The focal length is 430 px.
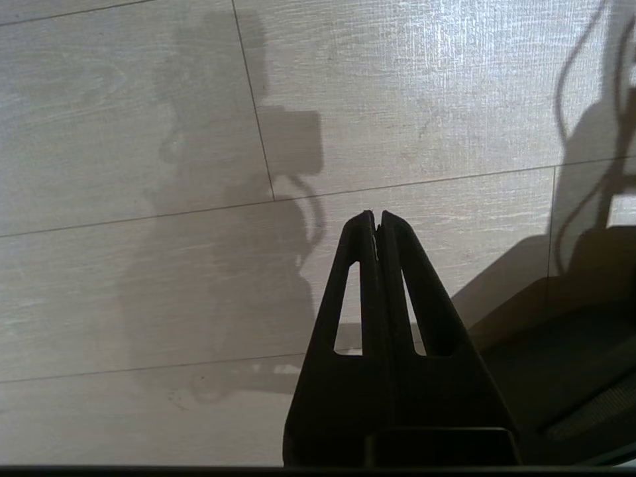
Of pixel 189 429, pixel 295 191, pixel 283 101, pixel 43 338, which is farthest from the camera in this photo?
pixel 189 429

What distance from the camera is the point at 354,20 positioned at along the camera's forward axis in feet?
1.23

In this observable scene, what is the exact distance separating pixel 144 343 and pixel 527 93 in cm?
50.8

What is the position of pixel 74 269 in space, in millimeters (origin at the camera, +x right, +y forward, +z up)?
(-275, 501, -35)

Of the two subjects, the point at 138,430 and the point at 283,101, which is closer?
the point at 283,101

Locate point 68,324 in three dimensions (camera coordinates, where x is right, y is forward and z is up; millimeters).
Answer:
(-302, 535, -104)

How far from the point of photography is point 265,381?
550mm

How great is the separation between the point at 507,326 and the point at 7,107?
57.4 cm

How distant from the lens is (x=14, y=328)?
543mm

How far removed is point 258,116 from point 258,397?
356 mm

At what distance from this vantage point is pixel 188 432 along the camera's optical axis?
59.8 centimetres

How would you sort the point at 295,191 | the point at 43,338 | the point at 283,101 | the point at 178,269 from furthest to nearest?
the point at 43,338 → the point at 178,269 → the point at 295,191 → the point at 283,101

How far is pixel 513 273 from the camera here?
0.47 meters

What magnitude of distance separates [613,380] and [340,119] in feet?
1.01

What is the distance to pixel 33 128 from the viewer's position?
1.436 feet

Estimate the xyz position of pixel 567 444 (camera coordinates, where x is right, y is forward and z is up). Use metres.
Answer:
(0.170, 0.280, -0.140)

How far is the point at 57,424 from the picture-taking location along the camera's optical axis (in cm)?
60.8

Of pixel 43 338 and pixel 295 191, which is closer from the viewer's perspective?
pixel 295 191

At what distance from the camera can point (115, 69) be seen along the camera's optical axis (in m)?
0.41

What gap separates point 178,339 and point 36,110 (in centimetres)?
28.7

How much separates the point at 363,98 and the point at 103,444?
0.59 metres

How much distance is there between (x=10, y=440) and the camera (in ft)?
2.06
